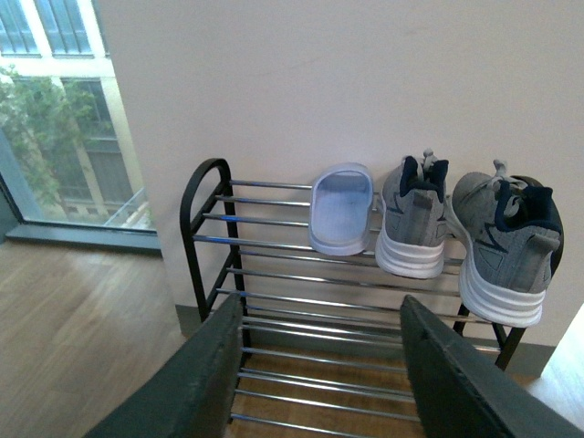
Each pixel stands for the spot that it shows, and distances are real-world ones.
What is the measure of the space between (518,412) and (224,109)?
620mm

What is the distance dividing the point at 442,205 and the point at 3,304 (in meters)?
1.396

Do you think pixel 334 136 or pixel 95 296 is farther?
pixel 95 296

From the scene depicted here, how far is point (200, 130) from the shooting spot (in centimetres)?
64.6

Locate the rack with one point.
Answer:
(205,197)

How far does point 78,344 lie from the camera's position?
40.78 inches

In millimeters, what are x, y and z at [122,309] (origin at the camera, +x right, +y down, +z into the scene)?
(-543, 277, 1157)

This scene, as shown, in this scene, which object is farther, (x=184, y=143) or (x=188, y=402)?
(x=184, y=143)

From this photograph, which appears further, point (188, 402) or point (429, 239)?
point (429, 239)

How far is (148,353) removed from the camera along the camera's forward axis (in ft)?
3.303

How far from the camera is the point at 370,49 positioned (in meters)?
0.535

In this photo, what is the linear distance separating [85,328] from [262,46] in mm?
985

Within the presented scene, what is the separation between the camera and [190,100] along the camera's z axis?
2.034ft

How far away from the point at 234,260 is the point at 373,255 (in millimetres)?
369

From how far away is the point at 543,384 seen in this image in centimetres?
88.2

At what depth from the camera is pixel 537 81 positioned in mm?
522

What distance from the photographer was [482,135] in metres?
0.572

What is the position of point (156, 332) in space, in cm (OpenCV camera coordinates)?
(-40.2, 32.4, 107.2)
